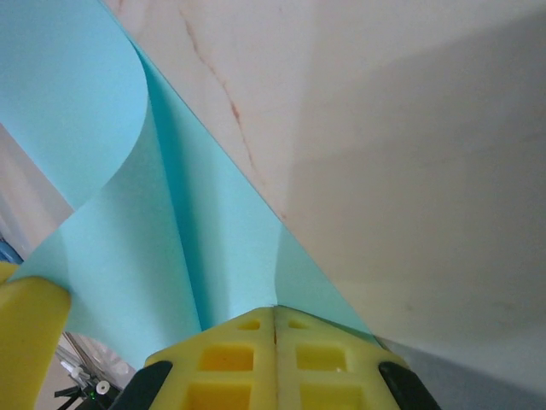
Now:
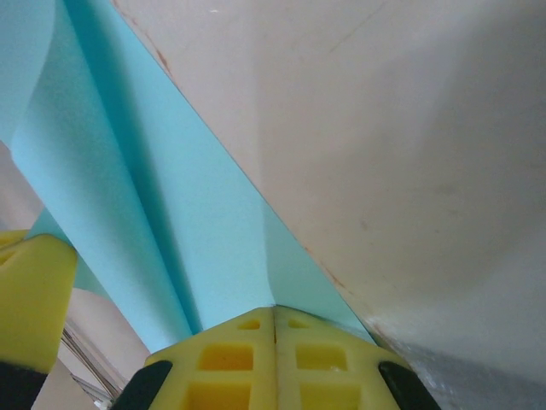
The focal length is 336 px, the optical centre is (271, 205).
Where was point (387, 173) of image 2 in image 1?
[449, 278]
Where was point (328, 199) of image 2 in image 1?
[381, 279]
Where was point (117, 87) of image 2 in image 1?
[176, 121]
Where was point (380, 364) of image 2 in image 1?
on the gripper
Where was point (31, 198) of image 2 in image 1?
[37, 176]
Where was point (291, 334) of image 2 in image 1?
on the gripper
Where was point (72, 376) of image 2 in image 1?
hidden
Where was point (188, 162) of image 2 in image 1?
[237, 206]
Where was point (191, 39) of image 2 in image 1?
[275, 107]
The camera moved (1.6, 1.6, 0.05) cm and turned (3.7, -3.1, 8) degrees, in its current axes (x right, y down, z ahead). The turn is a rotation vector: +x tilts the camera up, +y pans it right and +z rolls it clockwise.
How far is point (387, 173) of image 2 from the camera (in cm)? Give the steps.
Match in image 1: (449, 278)
Lens distortion: small
Without the rotation = (449, 278) rotated by (-3.7, 3.1, -8) degrees = (486, 276)
Disparity in y = 276 - 173 = 103 px
Pixels from centre = 276 - 205 = 71 px
Depth = (focal length * move down - pixels from centre * move ahead) / disparity = (336 * 1.6 - 71 * 0.05) / 103 = (537.6 - 3.55) / 103 = 534.05 / 103 = 5.2 cm
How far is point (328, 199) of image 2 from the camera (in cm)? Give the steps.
Match in image 1: (381, 279)
Lens distortion: small
Without the rotation = (381, 279) rotated by (-3.7, 3.1, -8) degrees = (415, 286)
Disparity in x = 415 - 328 = 87 px
Pixels from centre = 415 - 271 = 144 px
Depth = (focal length * move right - pixels from centre * move ahead) / disparity = (336 * 1.6 - 144 * 0.05) / 87 = (537.6 - 7.2) / 87 = 530.4 / 87 = 6.1 cm
